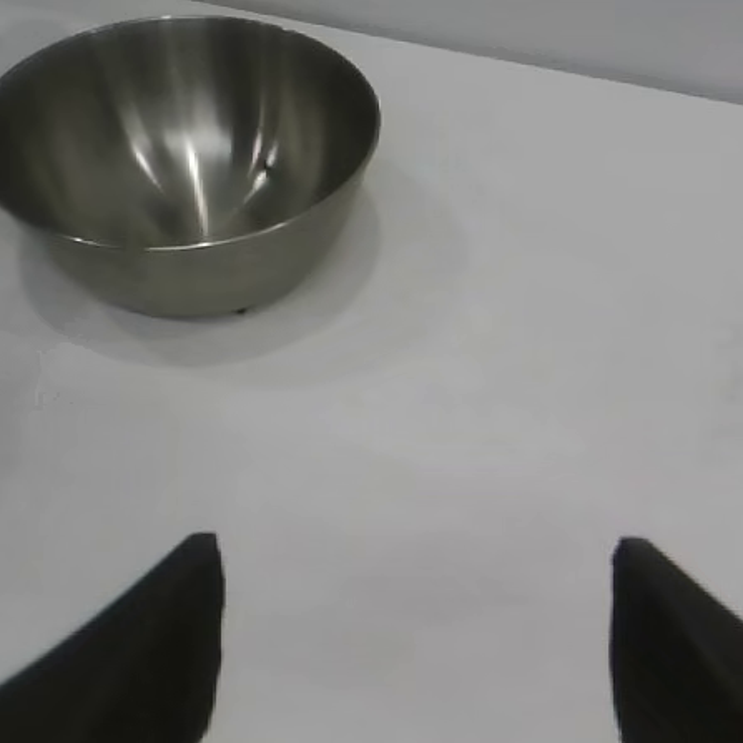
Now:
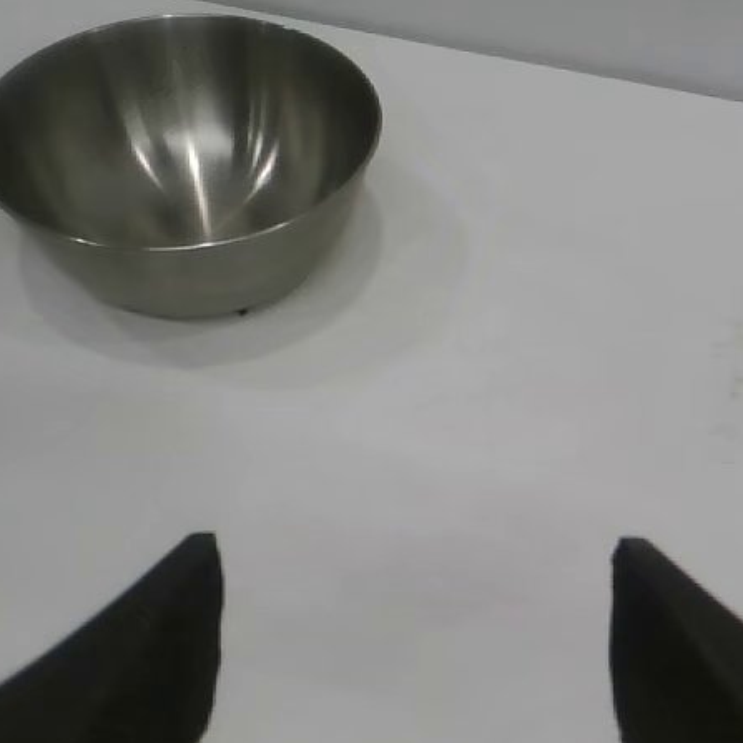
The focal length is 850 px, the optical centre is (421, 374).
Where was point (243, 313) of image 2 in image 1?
[242, 312]
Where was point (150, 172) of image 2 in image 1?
[149, 172]
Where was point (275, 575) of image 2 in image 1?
[273, 575]
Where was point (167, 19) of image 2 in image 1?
[165, 20]
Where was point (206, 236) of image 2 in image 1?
[205, 236]
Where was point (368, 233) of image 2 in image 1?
[367, 234]
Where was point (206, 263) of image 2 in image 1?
[205, 262]
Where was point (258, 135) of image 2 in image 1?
[257, 136]
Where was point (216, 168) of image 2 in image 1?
[215, 168]
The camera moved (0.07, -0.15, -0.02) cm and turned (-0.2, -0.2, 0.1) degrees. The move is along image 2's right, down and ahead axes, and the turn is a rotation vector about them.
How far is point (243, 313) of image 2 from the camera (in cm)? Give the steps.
Match in image 1: (242, 312)
Lens distortion: small
With the camera's turn undone = (242, 312) rotated by (0.2, 0.2, -0.1) degrees = (245, 309)
Shift in y = 309 - 313 = -4 px, too small to triangulate
Depth ≈ 47.8 cm
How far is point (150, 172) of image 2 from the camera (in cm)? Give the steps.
Match in image 1: (149, 172)
Lens distortion: small
With the camera's turn undone = (149, 172) rotated by (0.2, 0.2, -0.1) degrees = (152, 170)
Shift in x = 152 - 150 = 2 px, too small to triangulate
Depth ≈ 54.3 cm
